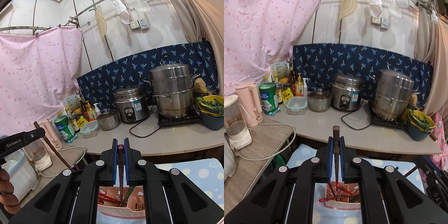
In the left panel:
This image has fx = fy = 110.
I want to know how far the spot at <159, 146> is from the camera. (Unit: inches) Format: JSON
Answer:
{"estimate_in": 18.8}
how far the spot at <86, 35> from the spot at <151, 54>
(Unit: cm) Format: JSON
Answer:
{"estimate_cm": 81.9}
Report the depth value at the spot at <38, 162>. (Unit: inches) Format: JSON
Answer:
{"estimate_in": 19.8}
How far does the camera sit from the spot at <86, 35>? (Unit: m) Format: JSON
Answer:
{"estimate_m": 1.020}
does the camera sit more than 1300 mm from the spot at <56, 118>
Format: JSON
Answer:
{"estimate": false}
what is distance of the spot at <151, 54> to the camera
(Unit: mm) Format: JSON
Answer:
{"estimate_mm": 777}
